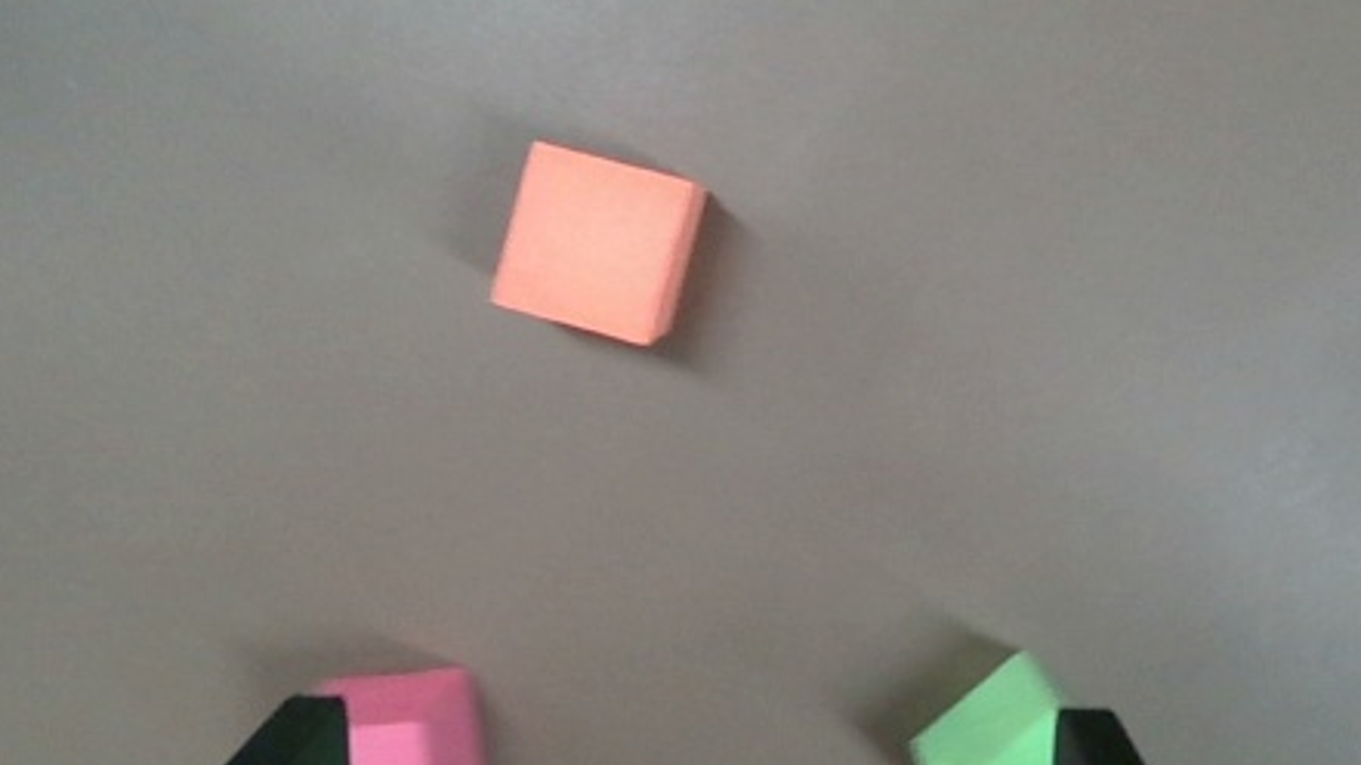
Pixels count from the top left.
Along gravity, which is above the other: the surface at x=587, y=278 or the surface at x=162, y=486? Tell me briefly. The surface at x=587, y=278 is higher.
